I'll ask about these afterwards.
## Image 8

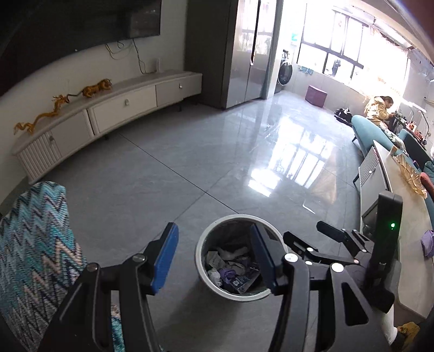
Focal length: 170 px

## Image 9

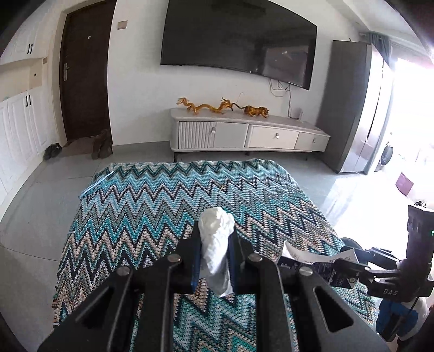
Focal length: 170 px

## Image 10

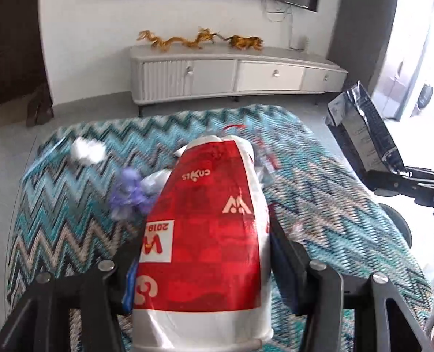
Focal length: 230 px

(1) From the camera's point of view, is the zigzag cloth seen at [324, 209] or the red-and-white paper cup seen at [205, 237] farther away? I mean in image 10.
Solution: The zigzag cloth
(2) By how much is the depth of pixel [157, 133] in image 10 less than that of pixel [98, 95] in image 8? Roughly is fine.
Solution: 18 inches
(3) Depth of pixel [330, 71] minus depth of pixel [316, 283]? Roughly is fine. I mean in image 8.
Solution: Approx. 88 inches
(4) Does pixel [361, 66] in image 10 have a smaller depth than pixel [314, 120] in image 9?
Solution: Yes
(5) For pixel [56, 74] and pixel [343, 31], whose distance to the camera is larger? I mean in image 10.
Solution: Pixel [343, 31]
